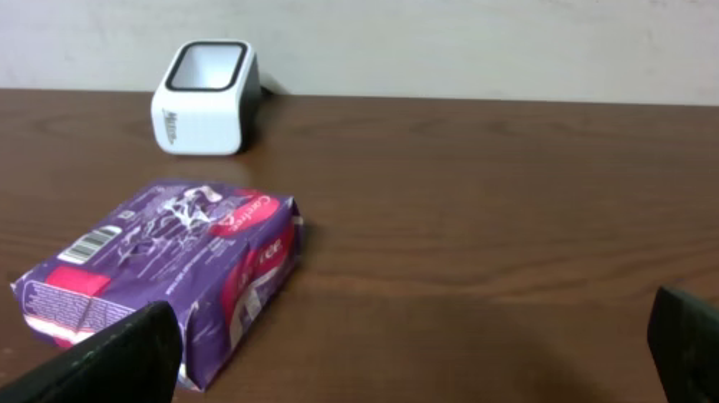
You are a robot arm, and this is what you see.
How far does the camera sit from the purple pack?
27.3 cm

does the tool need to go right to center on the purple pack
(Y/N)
N

